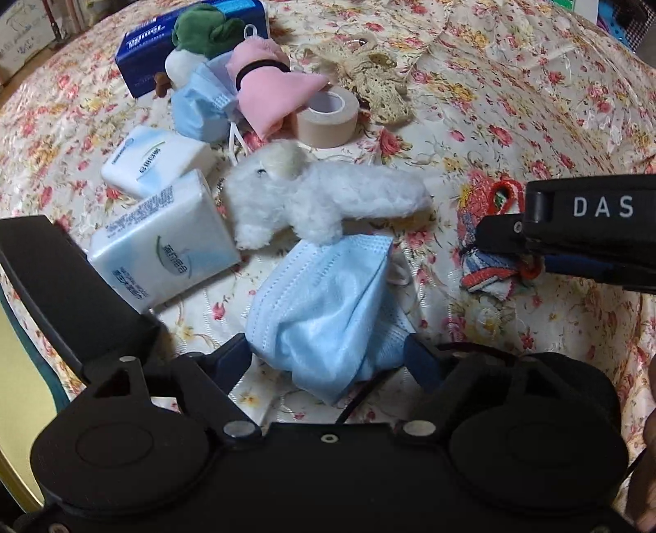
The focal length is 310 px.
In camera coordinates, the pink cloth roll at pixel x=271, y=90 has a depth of 6.8 inches.
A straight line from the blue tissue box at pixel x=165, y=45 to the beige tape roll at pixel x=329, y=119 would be 7.4 inches long.
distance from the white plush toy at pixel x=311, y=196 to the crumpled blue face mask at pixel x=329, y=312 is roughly 2.1 inches
